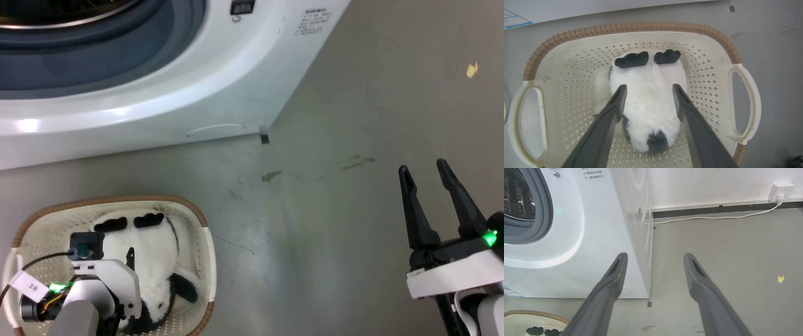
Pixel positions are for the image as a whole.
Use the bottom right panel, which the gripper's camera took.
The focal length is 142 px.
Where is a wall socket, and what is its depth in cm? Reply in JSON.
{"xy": [780, 190], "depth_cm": 69.4}
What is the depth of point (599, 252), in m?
0.333
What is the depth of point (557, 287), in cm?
48.8
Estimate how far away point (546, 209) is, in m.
0.277
